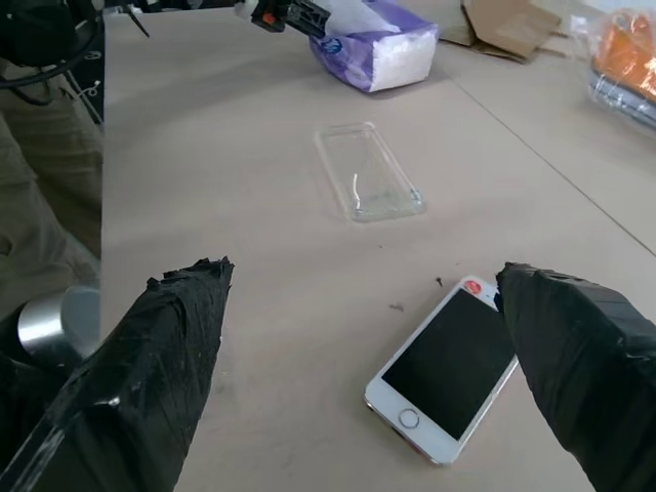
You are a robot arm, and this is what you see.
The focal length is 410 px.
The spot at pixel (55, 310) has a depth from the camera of 34.1 cm.
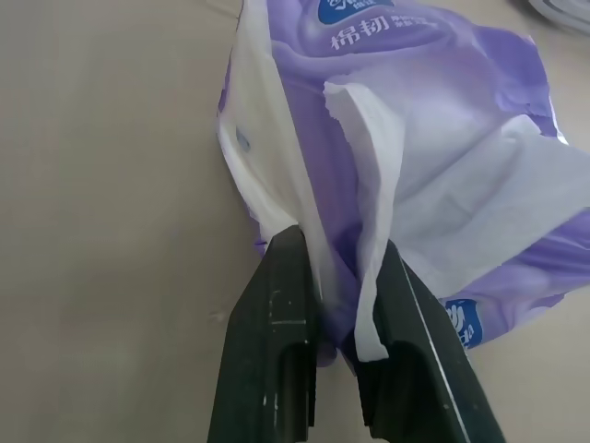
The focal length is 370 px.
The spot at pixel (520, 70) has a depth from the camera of 12.9 cm.
